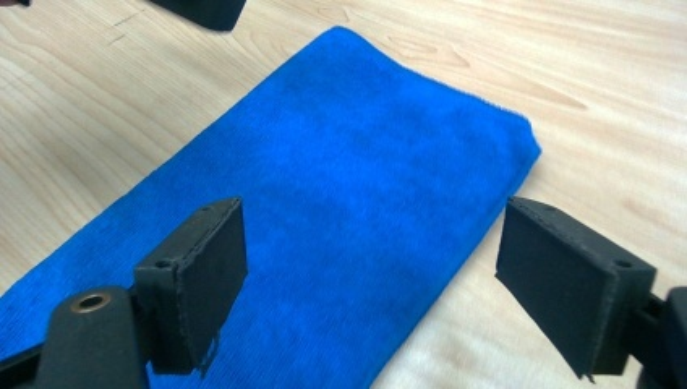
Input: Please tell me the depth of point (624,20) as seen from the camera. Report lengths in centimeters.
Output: Point (624,20) lies at roughly 23.9 centimeters from the camera.
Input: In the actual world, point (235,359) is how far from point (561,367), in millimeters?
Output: The actual distance between point (235,359) and point (561,367) is close to 125 millimeters.
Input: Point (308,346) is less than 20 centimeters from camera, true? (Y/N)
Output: Y
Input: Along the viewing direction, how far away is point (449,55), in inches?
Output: Point (449,55) lies at roughly 9.2 inches from the camera.
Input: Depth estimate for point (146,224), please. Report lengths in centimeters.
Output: From the viewpoint of this photo, point (146,224) is 18.0 centimeters away.
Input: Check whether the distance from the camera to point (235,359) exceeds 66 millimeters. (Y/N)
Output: Y
